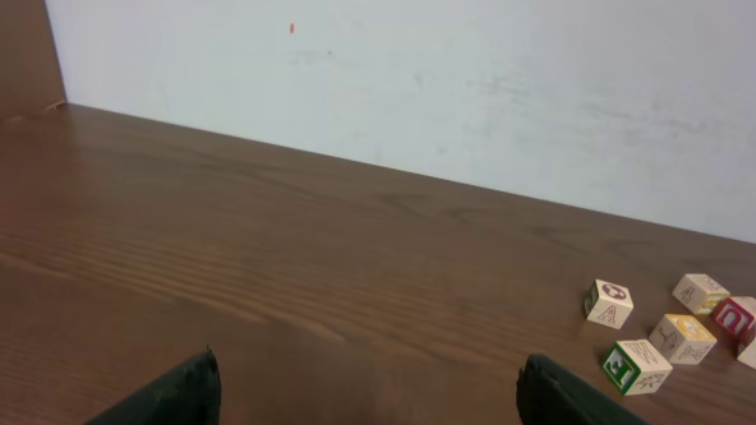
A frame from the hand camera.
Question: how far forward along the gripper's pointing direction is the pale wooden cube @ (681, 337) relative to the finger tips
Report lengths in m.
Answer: 0.200

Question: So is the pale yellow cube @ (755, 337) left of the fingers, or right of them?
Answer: right

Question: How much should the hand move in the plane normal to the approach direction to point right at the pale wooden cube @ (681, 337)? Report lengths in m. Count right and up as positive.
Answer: 0.262, -0.163

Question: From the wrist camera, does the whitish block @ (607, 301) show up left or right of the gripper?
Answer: right

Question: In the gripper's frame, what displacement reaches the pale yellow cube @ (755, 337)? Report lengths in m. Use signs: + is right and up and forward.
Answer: 0.337, -0.173, 0.211

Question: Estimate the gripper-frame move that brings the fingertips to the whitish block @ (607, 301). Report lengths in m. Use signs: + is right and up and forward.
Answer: 0.213, -0.152, 0.234

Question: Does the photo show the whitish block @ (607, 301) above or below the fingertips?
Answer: above

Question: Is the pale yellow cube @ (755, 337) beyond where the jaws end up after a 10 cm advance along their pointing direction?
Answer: yes

